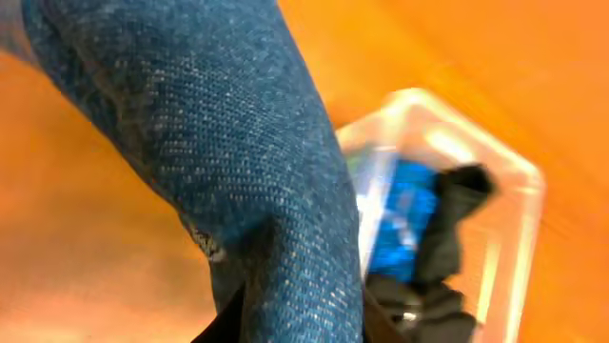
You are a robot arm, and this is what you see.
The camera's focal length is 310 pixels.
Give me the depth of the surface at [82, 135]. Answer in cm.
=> 30.0 cm, roughly.
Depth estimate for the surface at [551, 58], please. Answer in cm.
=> Looks like 48.3 cm.
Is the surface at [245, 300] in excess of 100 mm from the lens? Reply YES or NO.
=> NO.
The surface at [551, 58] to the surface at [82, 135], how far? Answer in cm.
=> Somewhere around 65.0 cm.
